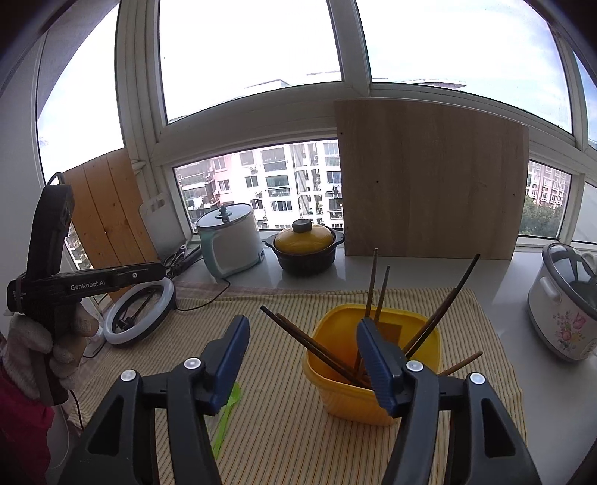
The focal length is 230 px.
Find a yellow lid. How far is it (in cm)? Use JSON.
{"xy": [305, 238], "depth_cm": 54.2}
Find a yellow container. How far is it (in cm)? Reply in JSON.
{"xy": [347, 401], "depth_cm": 20.5}
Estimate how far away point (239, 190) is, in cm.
72.0
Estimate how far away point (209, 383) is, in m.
0.069
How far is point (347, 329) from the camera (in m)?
0.289
